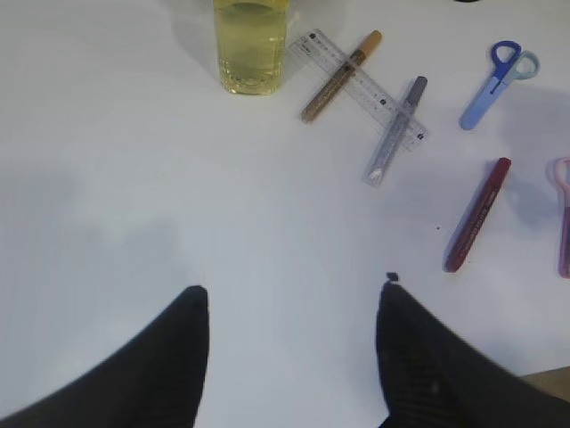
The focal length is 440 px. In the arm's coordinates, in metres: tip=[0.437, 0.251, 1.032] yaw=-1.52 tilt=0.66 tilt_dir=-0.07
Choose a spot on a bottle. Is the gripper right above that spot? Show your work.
Bottle: pixel (250, 45)
Where the gripper would land: (259, 325)
Error right in the picture: about -0.017 m
Error up in the picture: about 0.223 m
Picture right, in the arm's axes = (cos(yaw), sin(yaw)) = (cos(-1.52), sin(-1.52)) = (0.051, -0.999)
Picture up, in the arm's axes = (-sin(yaw), cos(yaw)) = (0.999, 0.051)
Move = error right * picture right + error up * picture up = -0.017 * (0.051, -0.999) + 0.223 * (0.999, 0.051) = (0.222, 0.028) m
Target = tip + move = (0.437, 0.251) + (0.222, 0.028) = (0.659, 0.279) m
Length of the move = sqrt(0.222^2 + 0.028^2) = 0.224 m
Lined up (within 0.02 m)? 0.224 >= 0.02, so no
